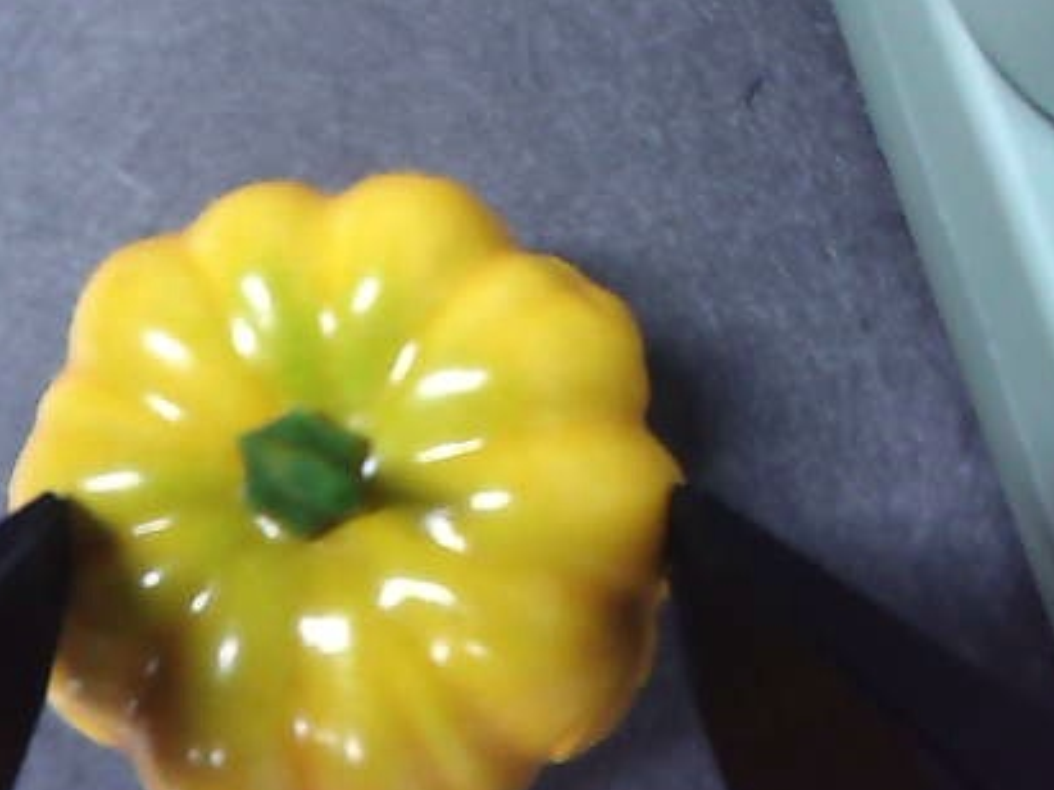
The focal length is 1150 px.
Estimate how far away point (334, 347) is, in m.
0.121
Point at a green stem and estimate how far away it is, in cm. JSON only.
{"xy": [306, 468], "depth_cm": 11.1}
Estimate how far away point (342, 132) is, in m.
0.180
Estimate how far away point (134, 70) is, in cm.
18.6
